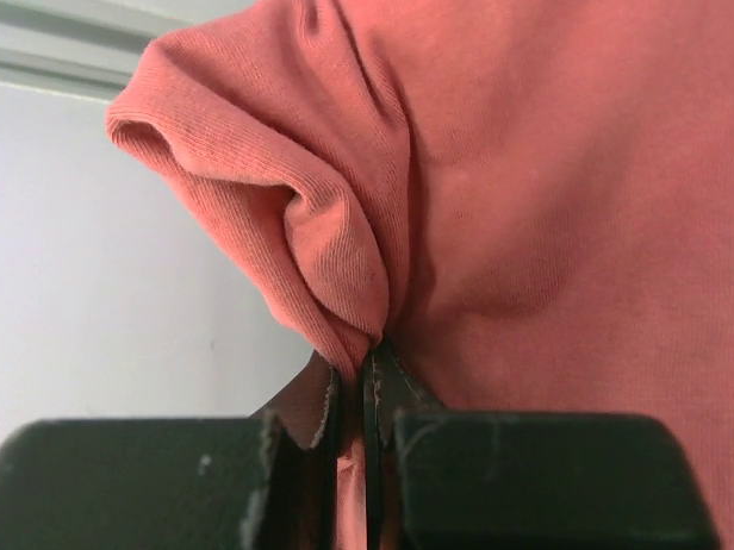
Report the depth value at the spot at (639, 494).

Looks like 1.2in.

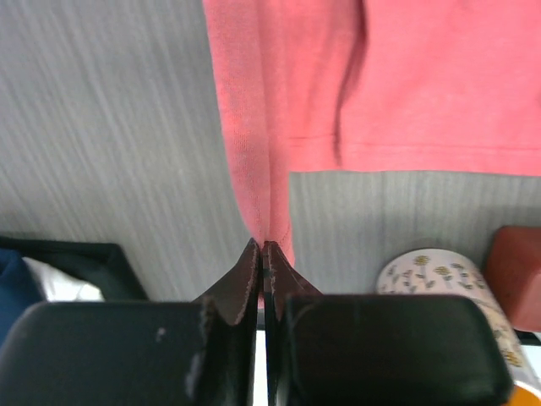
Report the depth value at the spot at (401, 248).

Looks like 11.2in.

